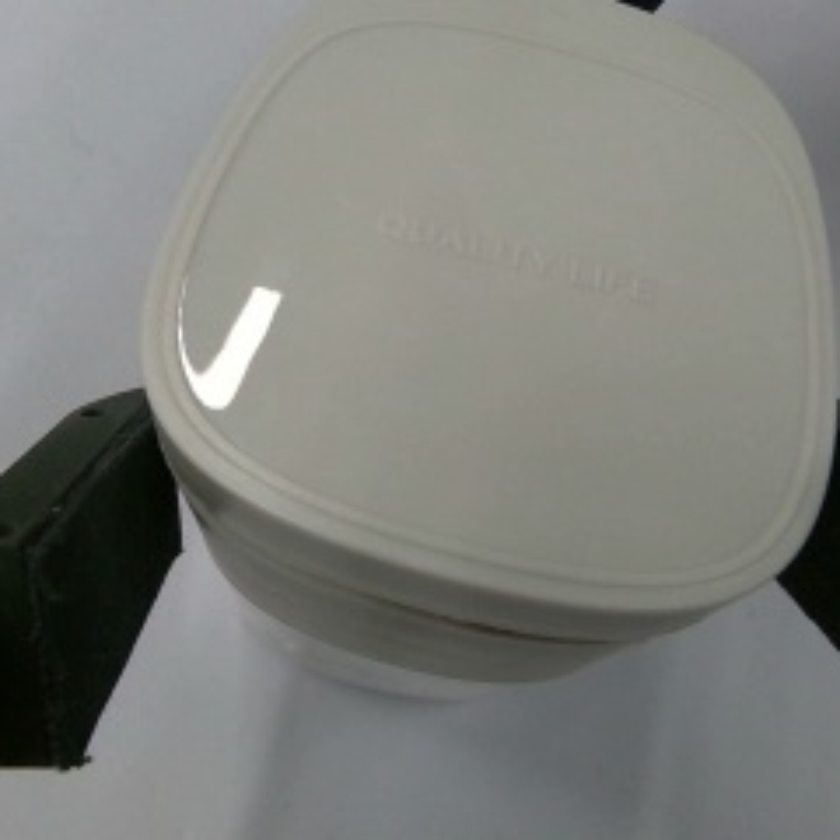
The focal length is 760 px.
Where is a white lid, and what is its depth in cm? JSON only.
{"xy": [491, 397], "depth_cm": 7.4}
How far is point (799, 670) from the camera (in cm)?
18.4
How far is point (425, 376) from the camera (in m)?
0.074
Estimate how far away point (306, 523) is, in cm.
7.0
